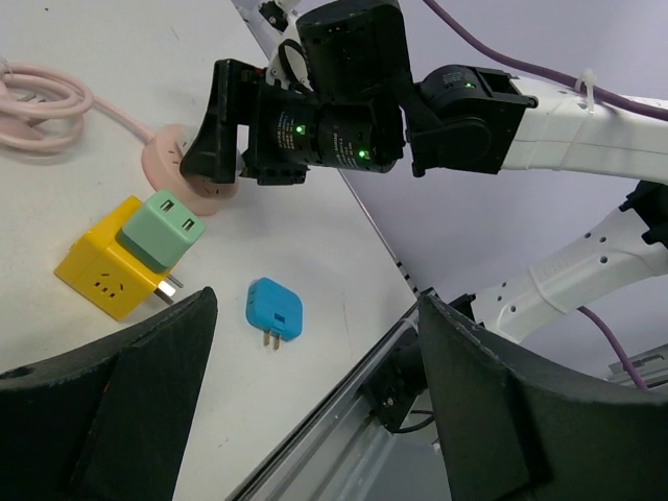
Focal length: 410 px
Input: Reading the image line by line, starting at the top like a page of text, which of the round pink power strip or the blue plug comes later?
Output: The blue plug.
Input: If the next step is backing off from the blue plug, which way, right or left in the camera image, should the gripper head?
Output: Right.
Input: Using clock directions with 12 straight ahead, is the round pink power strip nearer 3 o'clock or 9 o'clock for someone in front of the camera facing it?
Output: 3 o'clock.
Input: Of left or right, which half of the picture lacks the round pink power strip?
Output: Right.
